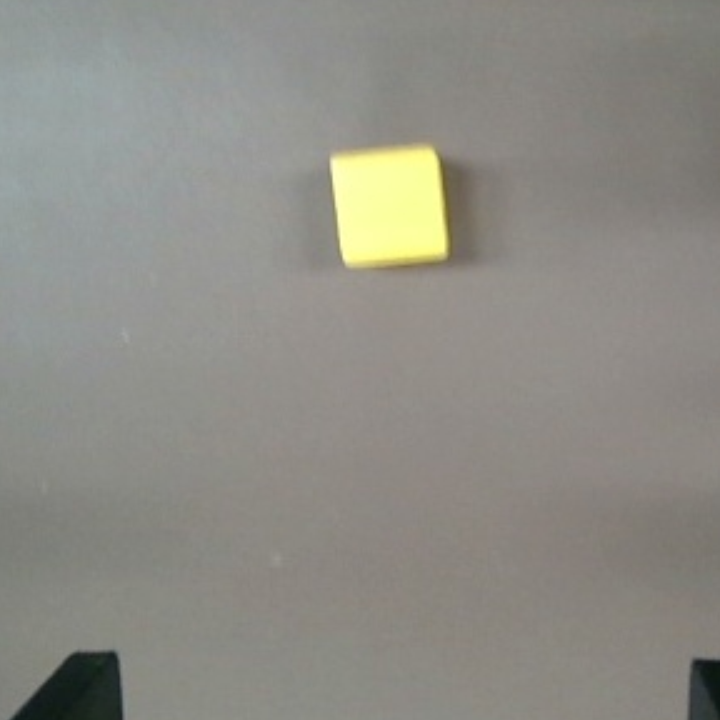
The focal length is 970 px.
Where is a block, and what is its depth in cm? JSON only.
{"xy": [386, 206], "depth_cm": 45.1}
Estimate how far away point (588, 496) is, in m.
0.517
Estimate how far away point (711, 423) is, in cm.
51.1
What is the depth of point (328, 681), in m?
0.534
